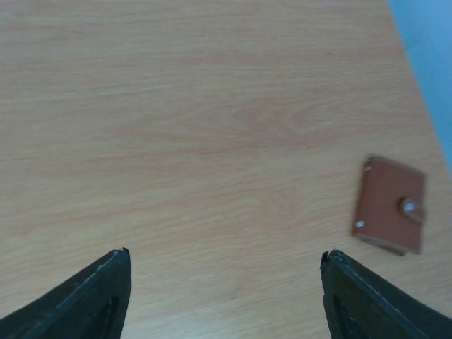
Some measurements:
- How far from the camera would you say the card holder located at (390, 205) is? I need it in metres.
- 0.336 metres.
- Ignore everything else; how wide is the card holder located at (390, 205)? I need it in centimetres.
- 8.3 centimetres.
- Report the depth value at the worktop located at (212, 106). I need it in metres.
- 0.355 metres.
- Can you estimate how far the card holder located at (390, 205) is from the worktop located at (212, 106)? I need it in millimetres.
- 251 millimetres.
